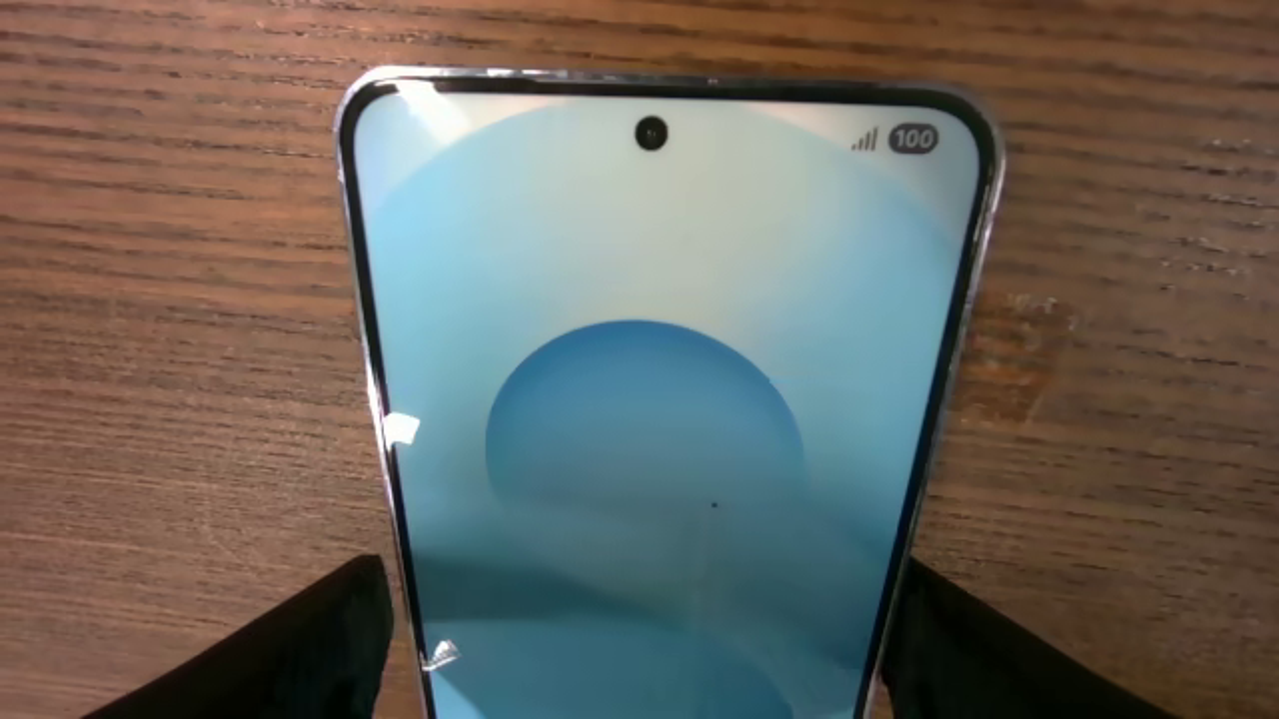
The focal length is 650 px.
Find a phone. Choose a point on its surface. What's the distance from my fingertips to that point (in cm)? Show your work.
Where the fingertips would meet: pixel (634, 590), depth ≈ 9.5 cm
Phone: pixel (668, 252), depth ≈ 7.1 cm
Forward = object depth - fingertip depth = 7.1 - 9.5 = -2.4 cm
Right of the fingertips ≈ 0.4 cm
Down from the fingertips ≈ -4.6 cm
Total distance = √(forward² + right² + down²) = √((-2.4)² + 0.4² + (-4.6)²) = 5.2 cm
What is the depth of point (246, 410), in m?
0.10
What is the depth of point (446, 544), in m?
0.09
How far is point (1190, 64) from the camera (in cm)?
6.8
